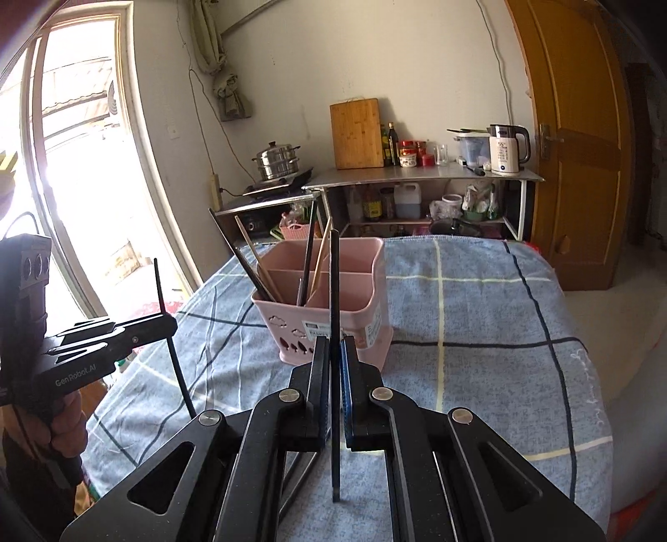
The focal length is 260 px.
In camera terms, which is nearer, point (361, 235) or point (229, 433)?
point (229, 433)

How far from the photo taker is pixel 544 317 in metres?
0.279

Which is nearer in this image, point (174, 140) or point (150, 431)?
point (150, 431)

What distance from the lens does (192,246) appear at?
136.5 centimetres

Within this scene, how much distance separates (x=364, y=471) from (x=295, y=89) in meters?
1.857

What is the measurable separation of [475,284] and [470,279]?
0.058ft

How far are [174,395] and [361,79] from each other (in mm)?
1711

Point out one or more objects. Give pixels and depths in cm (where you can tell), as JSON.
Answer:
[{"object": "table", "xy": [479, 313], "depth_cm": 33.1}, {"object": "bright window", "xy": [75, 167]}, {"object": "pink compartmented basket", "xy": [267, 307], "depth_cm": 29.0}]

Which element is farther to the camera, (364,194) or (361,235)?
(361,235)

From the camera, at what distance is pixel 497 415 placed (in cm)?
20.1

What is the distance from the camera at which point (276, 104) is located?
4.669ft

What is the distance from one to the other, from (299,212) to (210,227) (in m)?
0.587

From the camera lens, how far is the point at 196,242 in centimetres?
138.3

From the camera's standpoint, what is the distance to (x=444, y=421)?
2.61 inches

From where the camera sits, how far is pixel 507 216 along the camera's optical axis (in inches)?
48.69

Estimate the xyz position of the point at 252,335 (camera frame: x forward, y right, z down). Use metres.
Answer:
(0.401, -0.131, 0.092)

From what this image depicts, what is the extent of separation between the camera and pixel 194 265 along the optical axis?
1395 mm

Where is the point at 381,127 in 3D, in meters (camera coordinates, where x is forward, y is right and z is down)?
(1.326, 0.296, -0.912)
